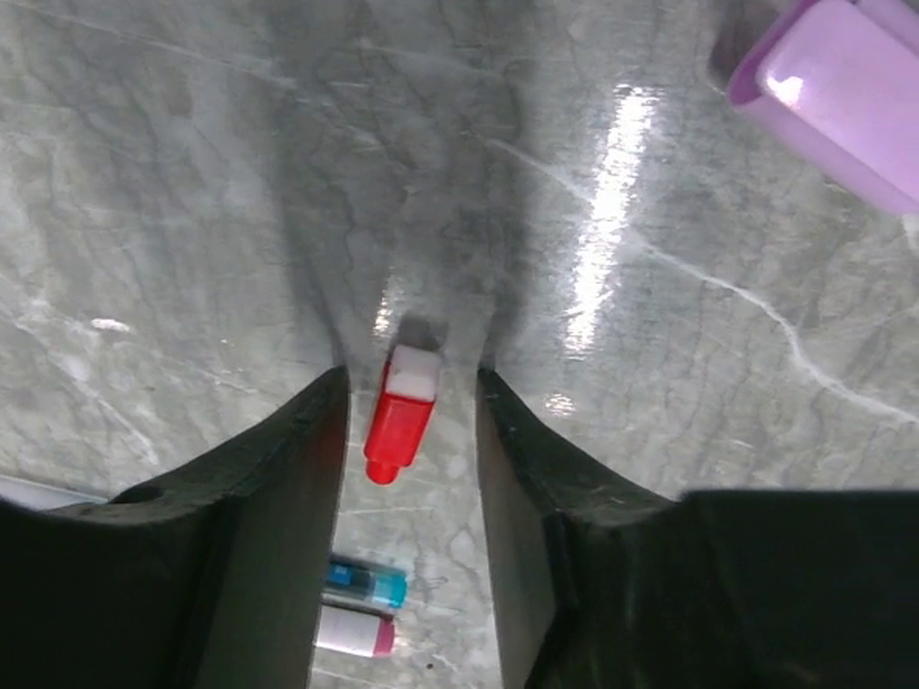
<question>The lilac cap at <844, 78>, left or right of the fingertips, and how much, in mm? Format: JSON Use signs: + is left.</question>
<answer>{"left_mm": -65}</answer>
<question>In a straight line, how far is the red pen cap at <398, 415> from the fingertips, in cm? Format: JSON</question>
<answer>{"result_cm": 1.0}</answer>
